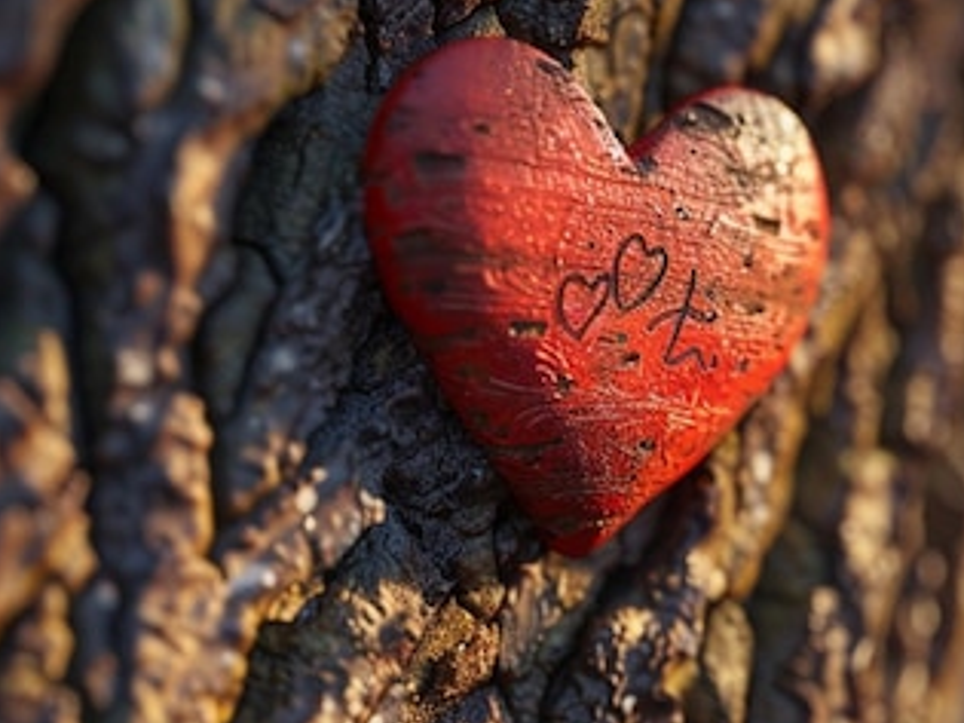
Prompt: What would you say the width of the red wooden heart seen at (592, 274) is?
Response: about 5.8 cm

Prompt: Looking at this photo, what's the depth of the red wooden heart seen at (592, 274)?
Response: about 26.6 cm

